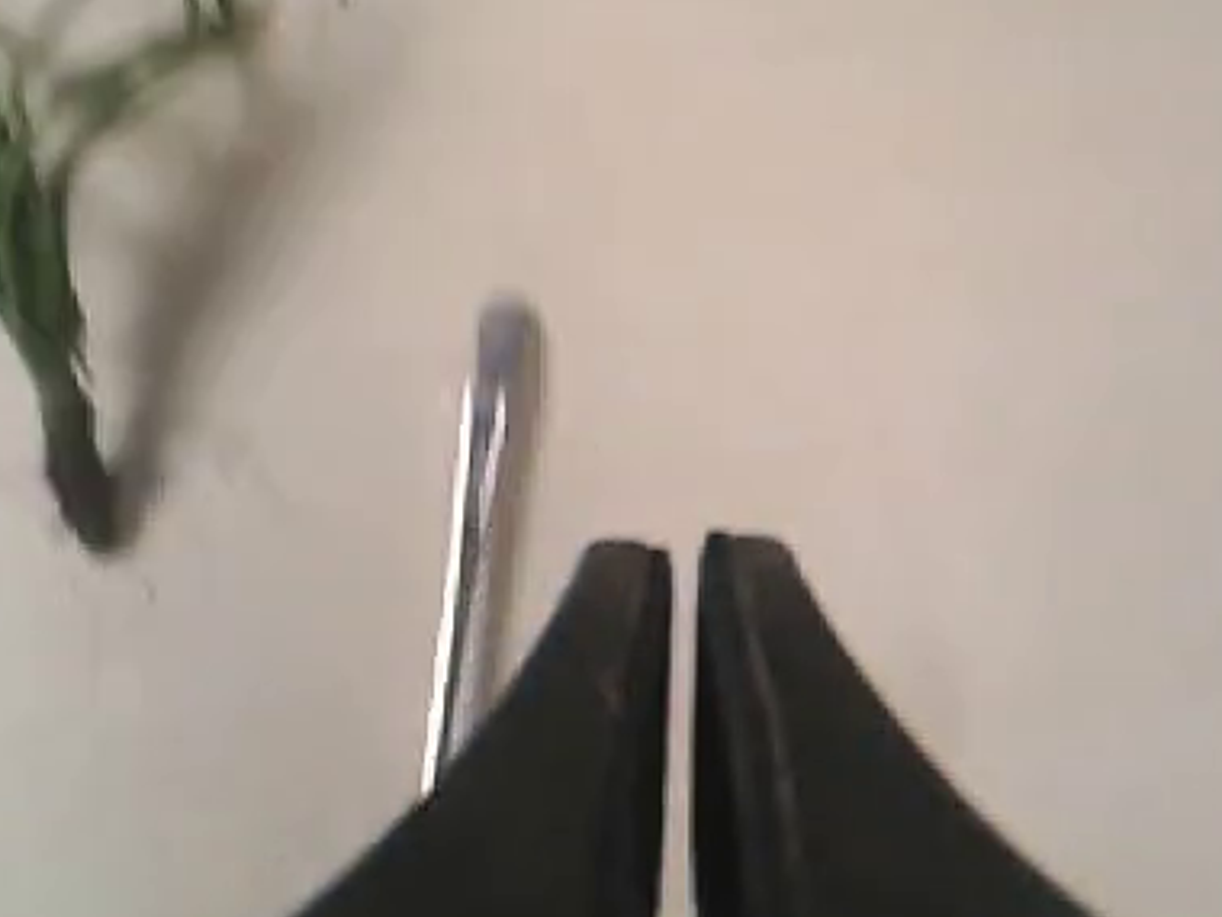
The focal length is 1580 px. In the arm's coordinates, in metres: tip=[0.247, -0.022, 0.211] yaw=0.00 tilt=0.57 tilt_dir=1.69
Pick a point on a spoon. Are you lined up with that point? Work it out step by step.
Spoon: at (474, 538)
Going straight down, the gripper lands at: (747, 600)
Offset right in the picture ≈ -0.059 m
Offset up in the picture ≈ 0.012 m
Picture right, in the arm's axes = (cos(yaw), sin(yaw)) = (cos(0.00), sin(0.00)) = (1.000, 0.000)
Picture up, in the arm's axes = (-sin(yaw), cos(yaw)) = (0.000, 1.000)
Move = offset right · picture right + offset up · picture up = -0.059 · (1.000, 0.000) + 0.012 · (0.000, 1.000) = (-0.059, 0.012) m
Goal = tip + move = (0.247, -0.022) + (-0.059, 0.012) = (0.188, -0.010) m
Length of the move = √((-0.059)² + 0.012²) = 0.060 m
Lined up (within 0.02 m)? 0.060 ≥ 0.02, so no
